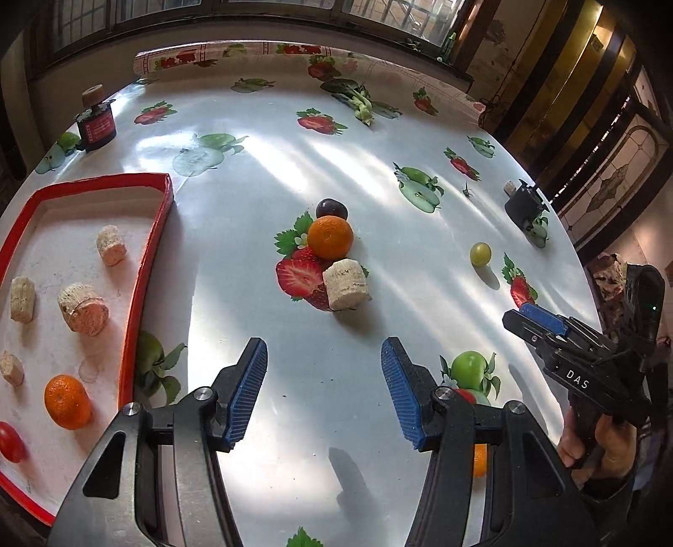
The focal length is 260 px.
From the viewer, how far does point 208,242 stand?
19.7 cm

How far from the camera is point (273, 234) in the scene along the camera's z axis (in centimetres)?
21.5

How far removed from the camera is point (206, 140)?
267 mm

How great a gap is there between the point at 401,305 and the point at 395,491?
0.492 ft

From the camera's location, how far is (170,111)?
29.5 cm

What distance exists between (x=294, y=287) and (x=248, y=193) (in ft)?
0.36

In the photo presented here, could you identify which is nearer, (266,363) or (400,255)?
(266,363)

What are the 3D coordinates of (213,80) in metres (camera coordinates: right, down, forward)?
(-0.222, -0.394, 0.378)

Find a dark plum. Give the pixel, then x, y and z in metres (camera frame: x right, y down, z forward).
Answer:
[332, 208], at (0.007, -0.057, 0.215)

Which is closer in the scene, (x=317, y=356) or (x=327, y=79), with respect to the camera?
(x=317, y=356)

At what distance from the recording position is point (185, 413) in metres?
0.06

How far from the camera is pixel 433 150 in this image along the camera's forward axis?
388mm

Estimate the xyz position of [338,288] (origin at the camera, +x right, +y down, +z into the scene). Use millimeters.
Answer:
(10, 8, 181)

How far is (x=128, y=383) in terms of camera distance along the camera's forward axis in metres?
0.11

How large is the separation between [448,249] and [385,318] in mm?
125

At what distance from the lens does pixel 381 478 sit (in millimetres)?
134

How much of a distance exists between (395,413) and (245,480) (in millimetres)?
112

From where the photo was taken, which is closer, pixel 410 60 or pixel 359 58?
pixel 359 58
